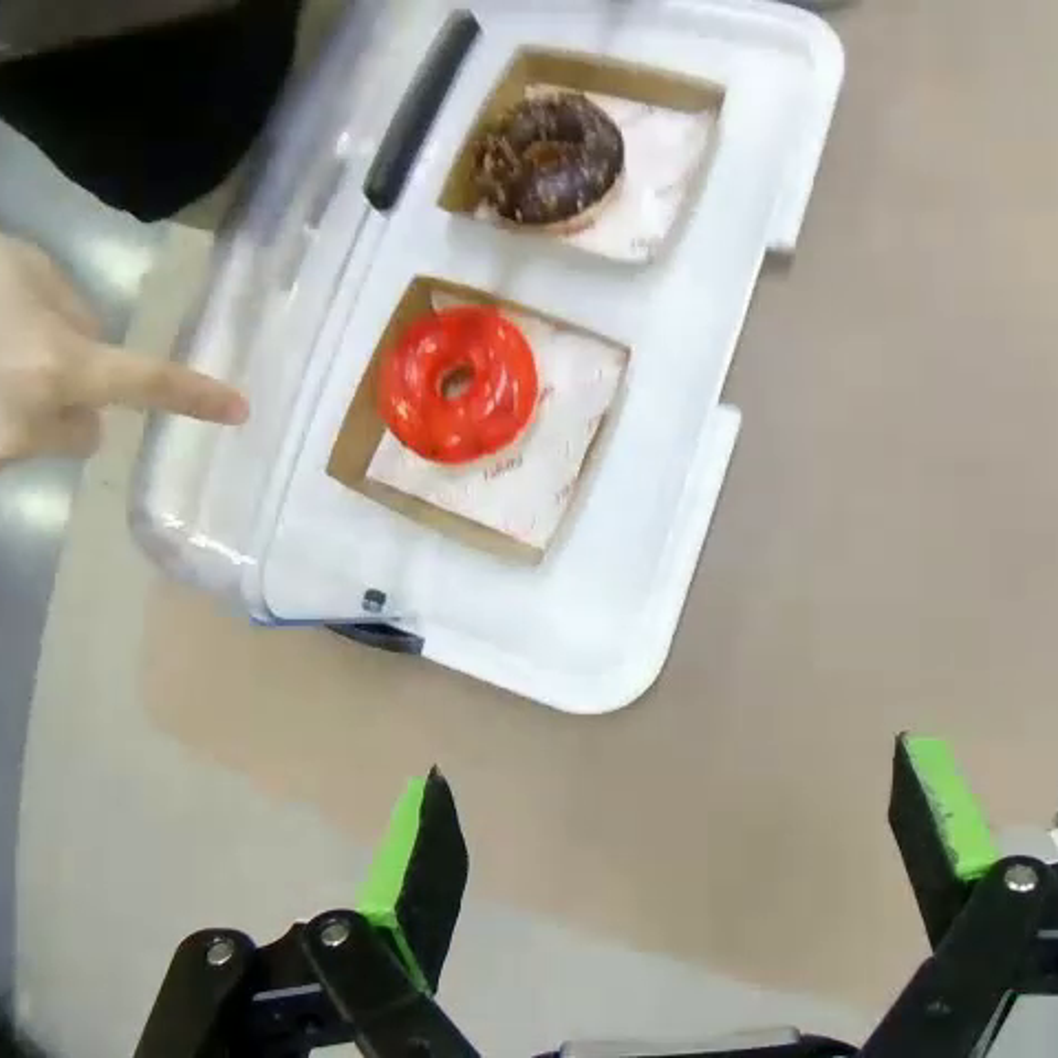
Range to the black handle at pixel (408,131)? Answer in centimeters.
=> The camera sees the black handle at pixel (408,131) at a depth of 26.7 cm.
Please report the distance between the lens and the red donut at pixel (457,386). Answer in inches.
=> The red donut at pixel (457,386) appears at a camera distance of 17.3 in.
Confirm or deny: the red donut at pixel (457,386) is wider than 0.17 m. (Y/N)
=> N.
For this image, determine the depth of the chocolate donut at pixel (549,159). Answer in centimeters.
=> Measured from the camera, the chocolate donut at pixel (549,159) is 43.8 cm away.
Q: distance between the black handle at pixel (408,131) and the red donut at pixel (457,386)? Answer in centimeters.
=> As the crow flies, the black handle at pixel (408,131) to the red donut at pixel (457,386) is 18.5 cm.
